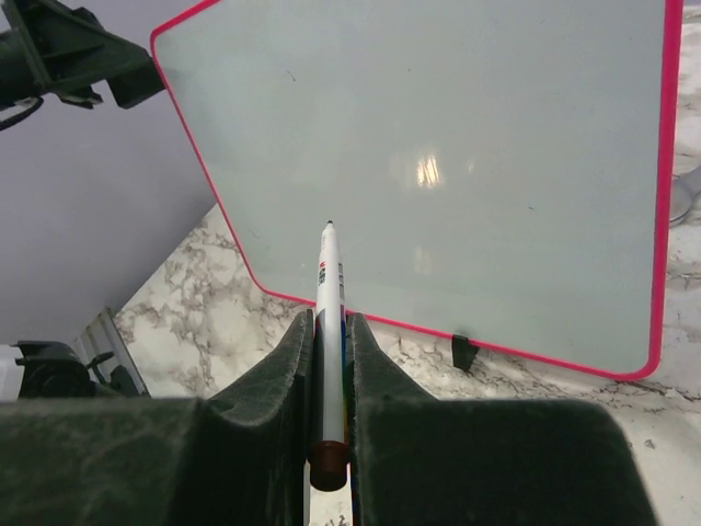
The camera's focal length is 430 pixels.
When you look at this picture and think about how far things are from the camera, which would you say is nearer, pixel 174,376 or pixel 680,298?
Pixel 680,298

Give me the range from the camera to pixel 230,75.
36.9 cm

Quick one: depth of pixel 539,224?
28.8 cm

